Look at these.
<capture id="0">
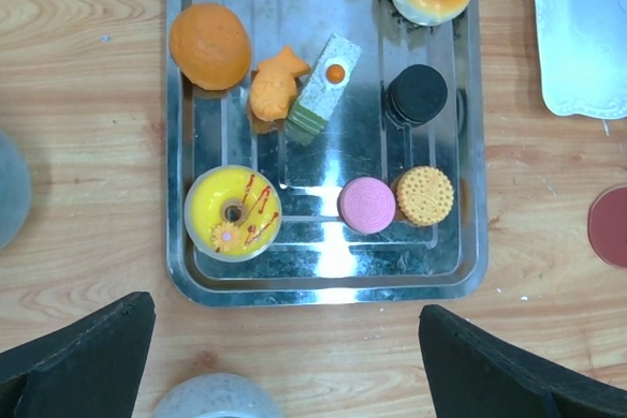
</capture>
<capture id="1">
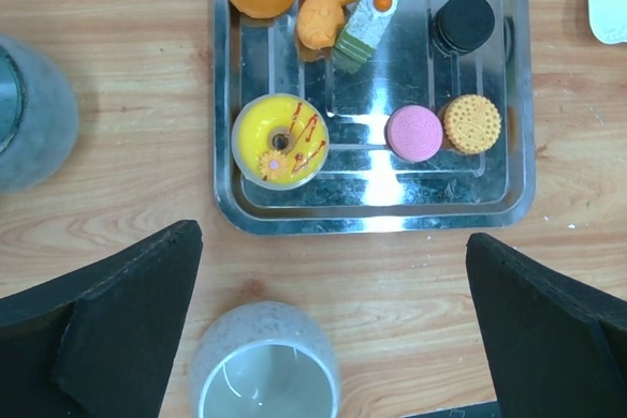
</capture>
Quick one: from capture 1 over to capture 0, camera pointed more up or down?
Up
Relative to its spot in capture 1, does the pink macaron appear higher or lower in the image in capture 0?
Lower
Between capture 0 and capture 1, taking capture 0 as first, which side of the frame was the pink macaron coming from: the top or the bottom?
The bottom
